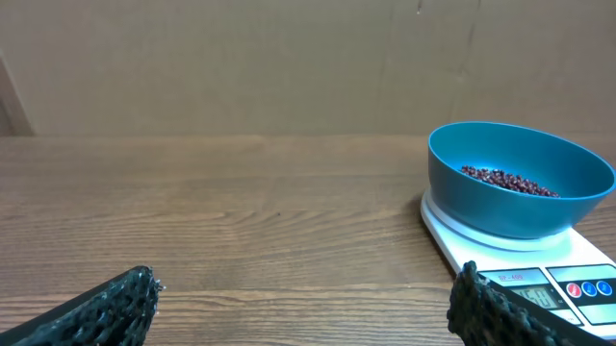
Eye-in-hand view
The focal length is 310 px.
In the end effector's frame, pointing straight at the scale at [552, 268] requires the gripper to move down.
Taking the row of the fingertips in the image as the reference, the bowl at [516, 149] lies above it.
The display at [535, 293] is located 10.9 inches from the end effector's fingertips.
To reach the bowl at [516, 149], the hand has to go right.
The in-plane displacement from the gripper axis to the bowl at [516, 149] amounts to 10.1 inches right and 2.7 inches down.
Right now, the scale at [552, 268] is 12.1 inches from the gripper tips.
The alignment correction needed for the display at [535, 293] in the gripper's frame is 7.9 inches right and 5.6 inches down.
